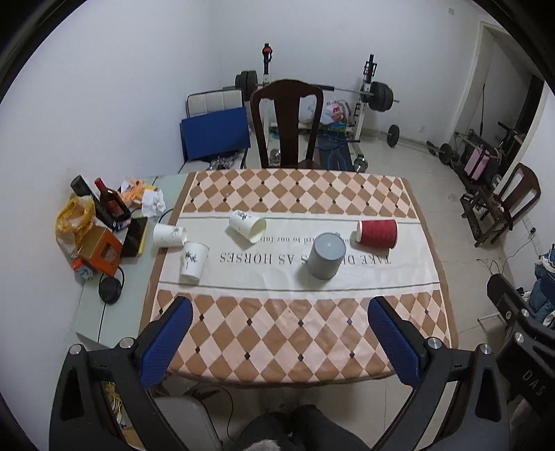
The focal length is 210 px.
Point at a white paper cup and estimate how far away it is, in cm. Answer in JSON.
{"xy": [247, 226], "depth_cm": 55.3}
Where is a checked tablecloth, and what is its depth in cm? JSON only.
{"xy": [277, 319], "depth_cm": 47.7}
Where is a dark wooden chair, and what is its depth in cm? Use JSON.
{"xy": [285, 125], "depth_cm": 111.6}
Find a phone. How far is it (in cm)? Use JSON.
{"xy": [136, 236], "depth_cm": 58.2}
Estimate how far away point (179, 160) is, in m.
1.24
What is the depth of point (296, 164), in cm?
131.2
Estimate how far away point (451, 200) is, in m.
1.73
